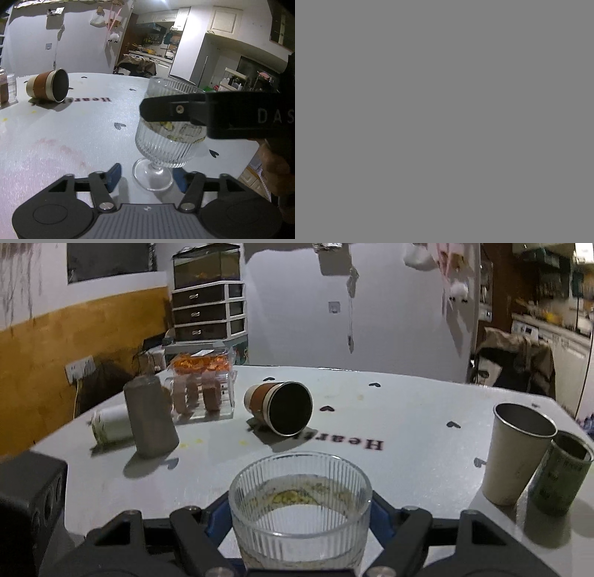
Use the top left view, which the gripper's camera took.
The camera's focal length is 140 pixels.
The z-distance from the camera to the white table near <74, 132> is 20.7 cm.
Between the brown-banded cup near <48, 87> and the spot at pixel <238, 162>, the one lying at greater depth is the spot at pixel <238, 162>.
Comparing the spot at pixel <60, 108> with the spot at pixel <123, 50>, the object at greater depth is the spot at pixel <123, 50>.
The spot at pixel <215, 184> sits 8.1 cm from the camera.
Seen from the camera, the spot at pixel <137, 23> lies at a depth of 256.8 cm.
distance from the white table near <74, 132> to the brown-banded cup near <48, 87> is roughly 12.8 cm
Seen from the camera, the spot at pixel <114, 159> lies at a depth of 18.6 cm.
